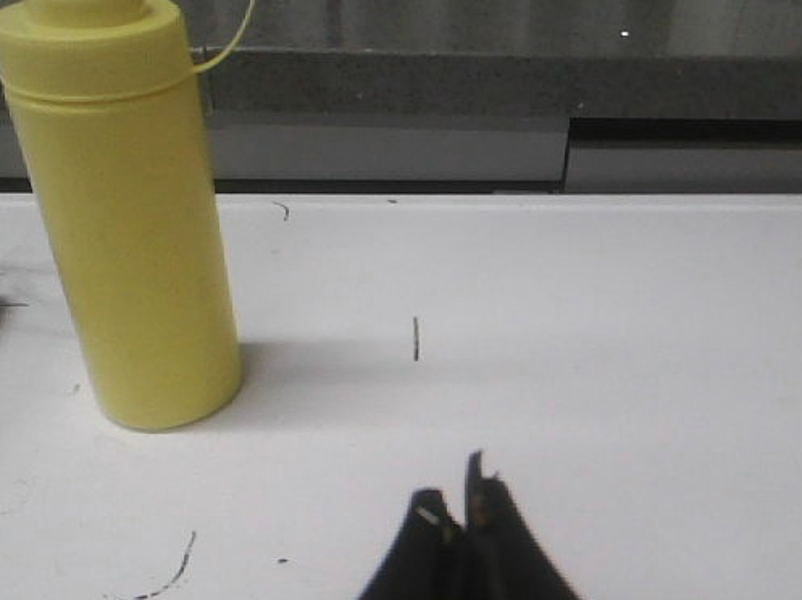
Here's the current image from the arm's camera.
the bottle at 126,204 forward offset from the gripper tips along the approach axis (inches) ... 7.0
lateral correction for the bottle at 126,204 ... left
